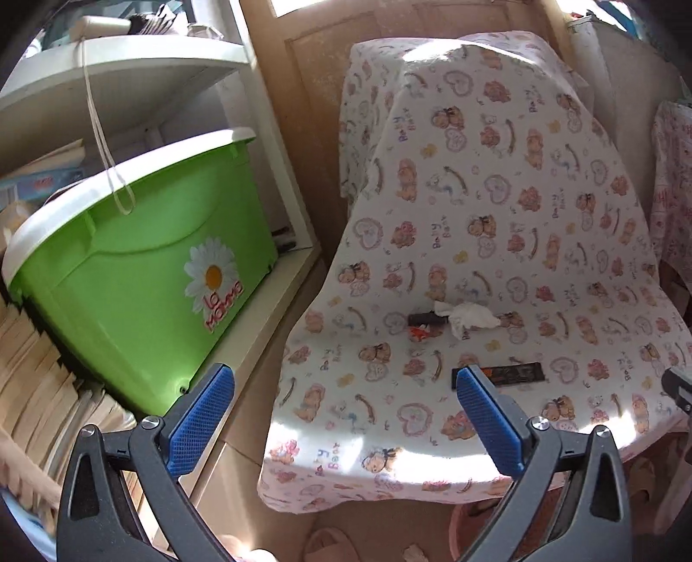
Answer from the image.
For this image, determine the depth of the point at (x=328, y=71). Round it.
~47 cm
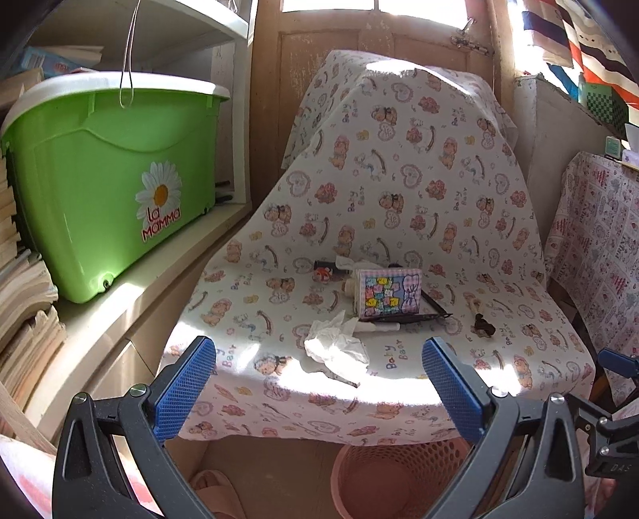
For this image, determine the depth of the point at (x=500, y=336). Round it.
~24 cm
